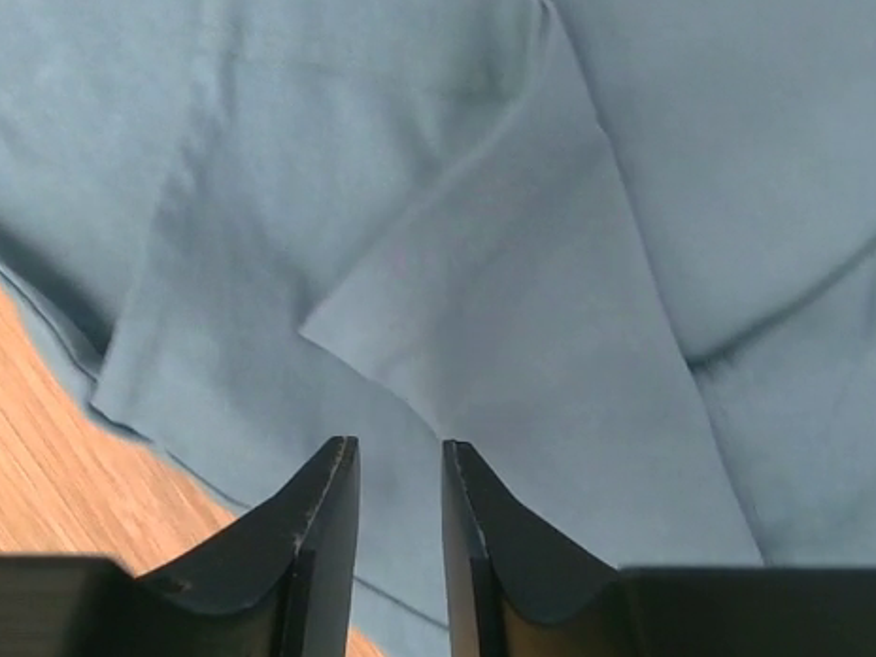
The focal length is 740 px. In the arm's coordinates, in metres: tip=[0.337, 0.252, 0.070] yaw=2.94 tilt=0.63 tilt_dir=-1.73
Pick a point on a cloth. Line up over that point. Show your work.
Cloth: at (618, 201)
Spot straight below the gripper: (405, 387)
Gap right in the picture: about 0.053 m
Gap up in the picture: about 0.051 m
Picture right, in the arm's axes = (cos(yaw), sin(yaw)) = (cos(2.94), sin(2.94)) = (-0.980, 0.200)
Picture up, in the arm's axes = (-sin(yaw), cos(yaw)) = (-0.200, -0.980)
Move = gap right * picture right + gap up * picture up = 0.053 * (-0.980, 0.200) + 0.051 * (-0.200, -0.980) = (-0.062, -0.039) m
Goal = tip + move = (0.337, 0.252) + (-0.062, -0.039) = (0.275, 0.213) m
Distance to move = sqrt((-0.062)^2 + (-0.039)^2) = 0.073 m
Lined up already (within 0.02 m)? 0.073 >= 0.02, so no
